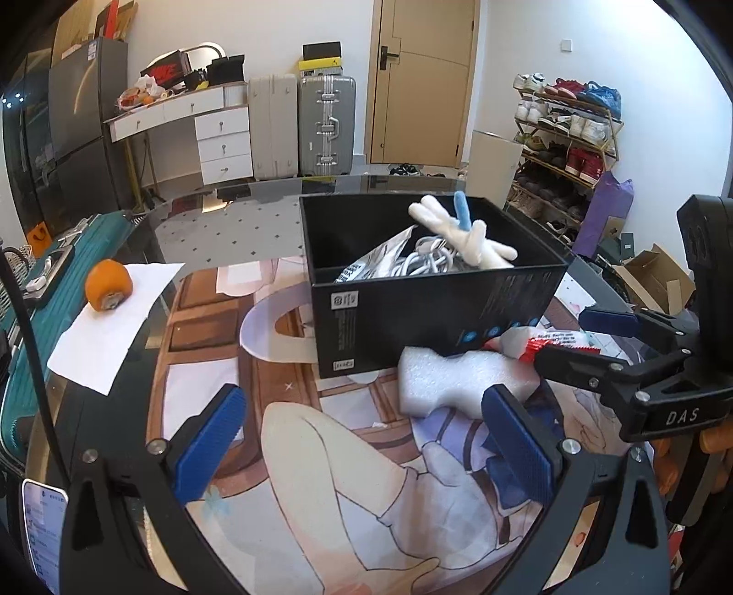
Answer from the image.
The straight-line distance between the surface at (x=242, y=403) and the surface at (x=183, y=468) is 4.6 centimeters.
The distance between the lens and the surface at (x=170, y=252) is 28.4 centimeters.
In camera coordinates, the surface at (x=463, y=131) has a depth of 211.4 centimeters.
The z-distance from the camera to the surface at (x=242, y=403) is 10.1 centimeters.
The surface at (x=243, y=339) appears at a camera distance of 19.1 centimeters.
The surface at (x=590, y=339) has a depth from the camera of 21.1 centimeters.
In this photo, of the surface at (x=183, y=468) and the surface at (x=479, y=265), the more distant one is the surface at (x=479, y=265).
